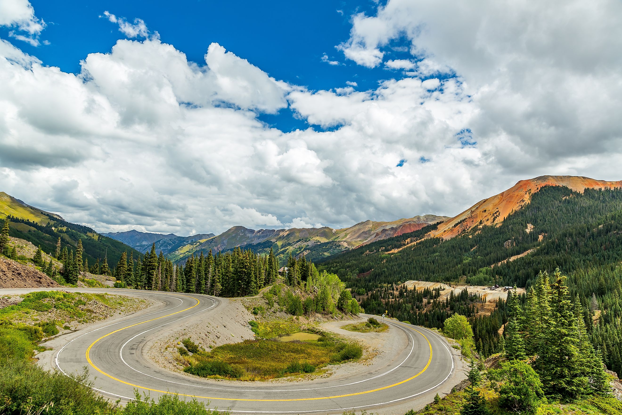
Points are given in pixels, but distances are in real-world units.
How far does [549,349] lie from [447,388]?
13.2 meters

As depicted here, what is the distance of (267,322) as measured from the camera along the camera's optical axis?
7656 cm

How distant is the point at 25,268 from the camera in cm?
6262

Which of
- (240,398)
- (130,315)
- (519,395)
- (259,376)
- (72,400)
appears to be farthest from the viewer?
(130,315)

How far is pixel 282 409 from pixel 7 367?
1972cm

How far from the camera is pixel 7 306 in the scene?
39.9m

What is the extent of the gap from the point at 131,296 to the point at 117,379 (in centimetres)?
4209

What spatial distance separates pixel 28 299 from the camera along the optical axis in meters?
42.2

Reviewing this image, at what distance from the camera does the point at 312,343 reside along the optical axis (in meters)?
67.1

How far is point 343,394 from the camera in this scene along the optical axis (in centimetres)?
3011

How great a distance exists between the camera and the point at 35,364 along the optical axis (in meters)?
20.9

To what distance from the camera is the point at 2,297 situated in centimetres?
4172

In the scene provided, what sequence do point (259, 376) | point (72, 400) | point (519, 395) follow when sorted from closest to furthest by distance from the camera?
point (72, 400), point (519, 395), point (259, 376)

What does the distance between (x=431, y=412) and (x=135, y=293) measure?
232 feet

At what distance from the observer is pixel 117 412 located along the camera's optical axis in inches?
635

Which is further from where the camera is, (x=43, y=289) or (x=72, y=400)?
(x=43, y=289)

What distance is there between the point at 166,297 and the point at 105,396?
52.5 meters

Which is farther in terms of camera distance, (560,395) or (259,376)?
(259,376)

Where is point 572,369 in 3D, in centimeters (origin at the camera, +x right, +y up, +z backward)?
(2510, -1548, -2661)

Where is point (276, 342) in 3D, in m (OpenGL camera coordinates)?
(-7.97, -31.26, -64.56)

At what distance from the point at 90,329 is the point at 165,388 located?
24948mm

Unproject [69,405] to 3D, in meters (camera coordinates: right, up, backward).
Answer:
(-13.02, -10.65, -14.95)

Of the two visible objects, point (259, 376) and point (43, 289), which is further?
point (43, 289)
